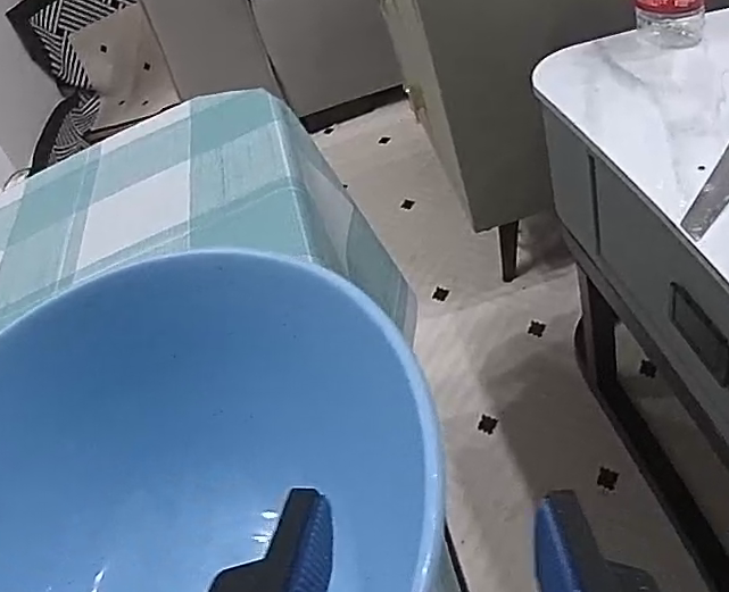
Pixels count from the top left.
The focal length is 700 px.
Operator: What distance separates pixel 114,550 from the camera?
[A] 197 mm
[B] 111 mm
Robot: [A] 197 mm
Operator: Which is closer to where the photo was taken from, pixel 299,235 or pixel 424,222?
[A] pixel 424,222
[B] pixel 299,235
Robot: [B] pixel 299,235
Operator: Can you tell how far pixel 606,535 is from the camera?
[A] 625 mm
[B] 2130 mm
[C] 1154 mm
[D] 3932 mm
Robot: [A] 625 mm
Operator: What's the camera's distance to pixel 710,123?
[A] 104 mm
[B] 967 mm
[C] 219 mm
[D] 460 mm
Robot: [D] 460 mm
